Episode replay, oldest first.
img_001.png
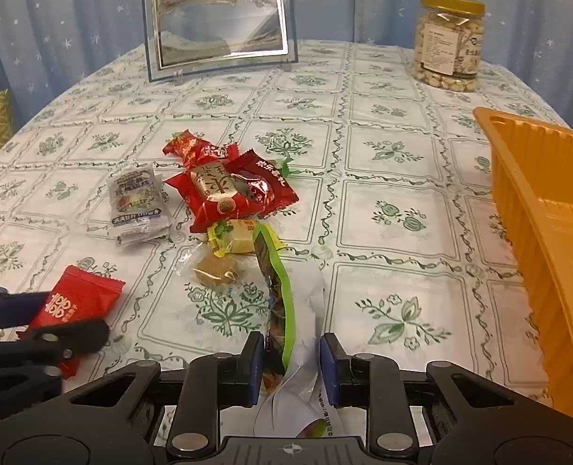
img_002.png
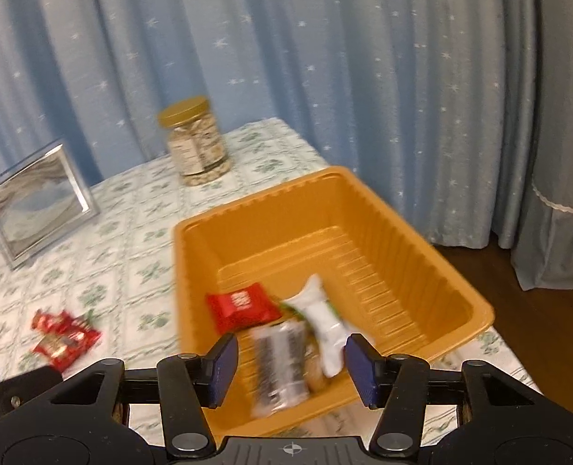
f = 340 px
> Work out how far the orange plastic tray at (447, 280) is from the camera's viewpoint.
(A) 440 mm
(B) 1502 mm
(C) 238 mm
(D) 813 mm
C
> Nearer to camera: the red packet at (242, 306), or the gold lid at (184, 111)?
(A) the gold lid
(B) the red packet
B
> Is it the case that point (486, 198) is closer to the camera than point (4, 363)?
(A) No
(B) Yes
A
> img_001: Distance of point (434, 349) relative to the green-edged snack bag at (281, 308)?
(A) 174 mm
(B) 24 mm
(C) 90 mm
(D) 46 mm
C
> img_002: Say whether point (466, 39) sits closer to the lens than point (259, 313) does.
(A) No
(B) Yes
A
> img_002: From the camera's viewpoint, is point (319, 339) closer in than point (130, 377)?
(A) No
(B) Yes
A
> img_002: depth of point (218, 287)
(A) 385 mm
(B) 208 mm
A
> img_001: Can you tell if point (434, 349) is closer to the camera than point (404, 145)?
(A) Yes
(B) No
A
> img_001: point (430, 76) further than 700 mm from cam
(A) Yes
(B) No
B
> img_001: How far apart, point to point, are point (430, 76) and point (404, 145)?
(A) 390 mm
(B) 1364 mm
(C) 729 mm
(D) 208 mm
D
